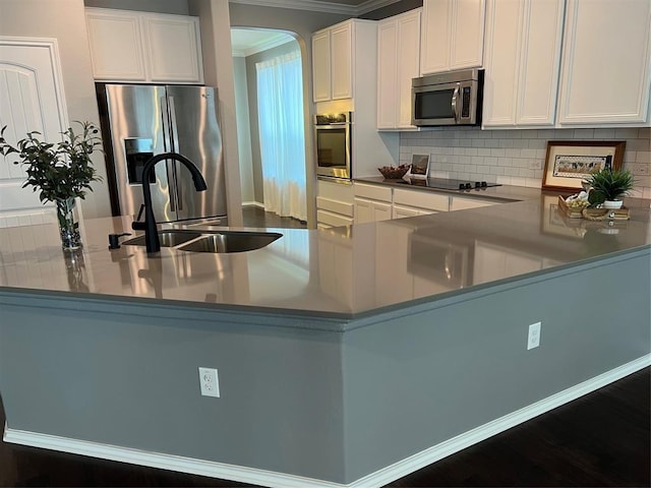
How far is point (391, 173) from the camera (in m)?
5.02
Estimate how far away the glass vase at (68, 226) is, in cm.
215.0
